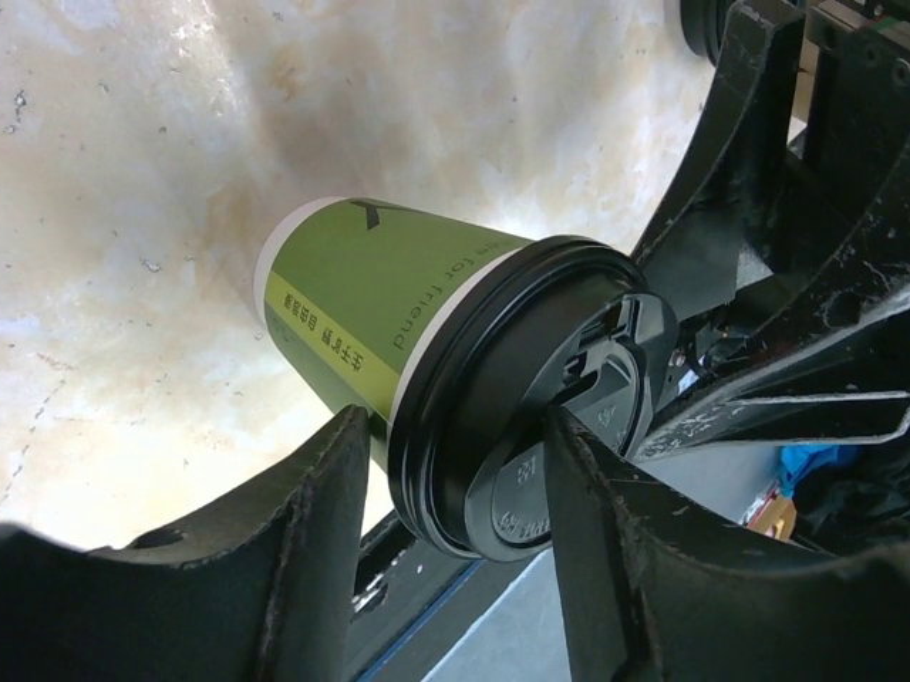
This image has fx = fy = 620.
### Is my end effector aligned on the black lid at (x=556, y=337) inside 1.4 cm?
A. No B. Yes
A.

